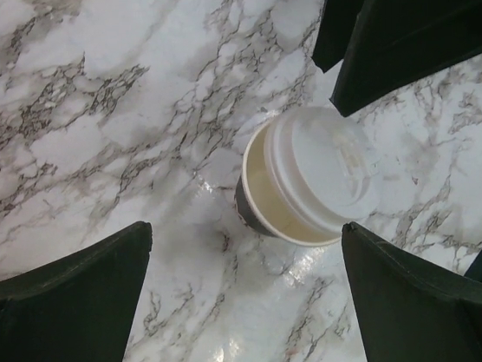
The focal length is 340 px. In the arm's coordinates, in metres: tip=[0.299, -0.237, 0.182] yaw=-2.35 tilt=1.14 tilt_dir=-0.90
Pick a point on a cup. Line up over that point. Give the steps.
Cup: at (279, 209)
Going straight down, the gripper lands at: (207, 253)
Error right in the image ≈ 0.030 m
Error up in the image ≈ 0.018 m
Image right, in the arm's axes = (cos(yaw), sin(yaw)) = (cos(-2.35), sin(-2.35)) = (-0.703, -0.711)
Image up, in the arm's axes = (-sin(yaw), cos(yaw)) = (0.711, -0.703)
Move = error right · image right + error up · image up = 0.030 · (-0.703, -0.711) + 0.018 · (0.711, -0.703) = (-0.008, -0.034) m
Target = tip + move = (0.299, -0.237) + (-0.008, -0.034) = (0.291, -0.271) m
Length of the move = √((-0.008)² + (-0.034)²) = 0.035 m
Lined up to begin with (within 0.02 m)? 0.035 ≥ 0.02, so no
